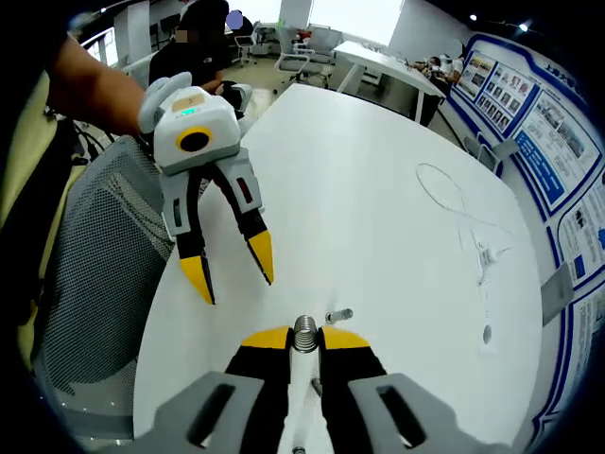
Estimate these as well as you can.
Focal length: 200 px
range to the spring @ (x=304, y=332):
112 mm
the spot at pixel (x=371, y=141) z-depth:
435 mm
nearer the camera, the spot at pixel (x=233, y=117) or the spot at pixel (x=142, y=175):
the spot at pixel (x=233, y=117)
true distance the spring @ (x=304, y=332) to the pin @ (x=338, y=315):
95 mm
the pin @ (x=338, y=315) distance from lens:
197 mm
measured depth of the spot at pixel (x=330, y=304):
245 mm
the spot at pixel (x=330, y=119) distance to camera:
452 mm
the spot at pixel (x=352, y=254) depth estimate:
283 mm
